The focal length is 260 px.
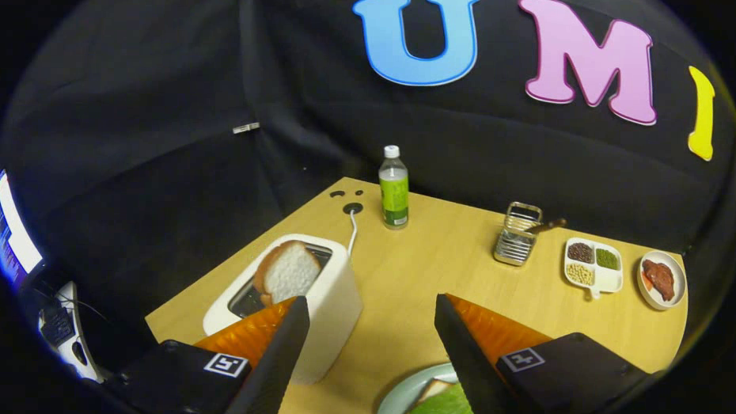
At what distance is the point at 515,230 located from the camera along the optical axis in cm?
44.9

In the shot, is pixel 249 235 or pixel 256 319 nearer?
pixel 256 319

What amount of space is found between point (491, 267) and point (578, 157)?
375mm

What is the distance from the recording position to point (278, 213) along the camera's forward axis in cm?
108.3

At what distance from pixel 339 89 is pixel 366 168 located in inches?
12.23

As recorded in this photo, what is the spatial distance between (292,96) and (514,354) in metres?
0.945

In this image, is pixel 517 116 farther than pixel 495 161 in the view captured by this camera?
No

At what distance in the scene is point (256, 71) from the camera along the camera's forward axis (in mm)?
760

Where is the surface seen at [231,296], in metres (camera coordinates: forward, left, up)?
(0.261, 0.162, -0.123)

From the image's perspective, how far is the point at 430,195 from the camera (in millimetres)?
764

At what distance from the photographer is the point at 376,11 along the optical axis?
487 millimetres

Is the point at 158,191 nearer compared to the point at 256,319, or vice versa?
the point at 256,319

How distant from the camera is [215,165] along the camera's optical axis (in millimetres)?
785

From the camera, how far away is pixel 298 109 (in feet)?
2.718

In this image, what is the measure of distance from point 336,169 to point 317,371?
29.93 inches

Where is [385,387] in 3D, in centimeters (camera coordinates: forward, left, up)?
(28.0, -2.2, -29.3)

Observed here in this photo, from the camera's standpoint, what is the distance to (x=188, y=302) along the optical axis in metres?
0.432
